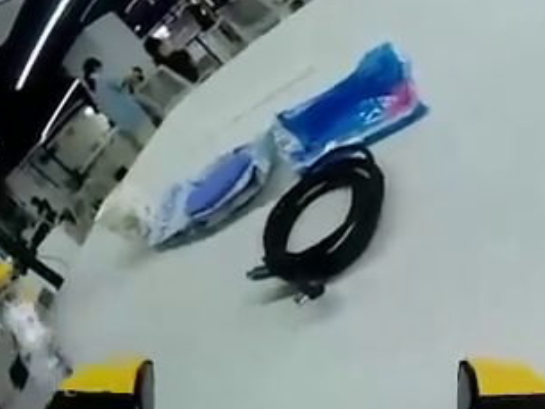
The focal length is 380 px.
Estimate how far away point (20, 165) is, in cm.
453.9
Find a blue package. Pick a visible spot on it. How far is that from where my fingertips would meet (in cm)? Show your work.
Where the fingertips would meet: pixel (329, 347), depth ≈ 12.8 cm
Blue package: pixel (374, 100), depth ≈ 31.0 cm
Ahead = object depth − fingertip depth = 31.0 − 12.8 = 18.2 cm
Right of the fingertips ≈ 5.3 cm
Down from the fingertips ≈ -13.4 cm
Straight-line distance = √(ahead² + right² + down²) = √(18.2² + 5.3² + (-13.4)²) = 23.2 cm
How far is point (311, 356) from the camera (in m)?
0.192
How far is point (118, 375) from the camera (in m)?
0.089
